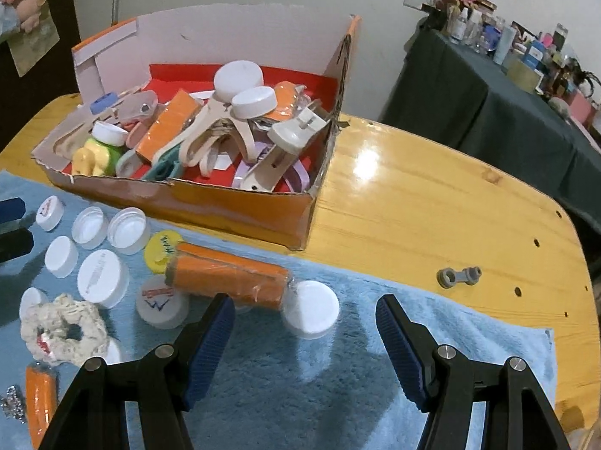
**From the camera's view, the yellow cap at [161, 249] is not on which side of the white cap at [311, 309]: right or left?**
Right

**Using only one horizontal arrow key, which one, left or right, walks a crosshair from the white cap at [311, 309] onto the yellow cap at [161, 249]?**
Left

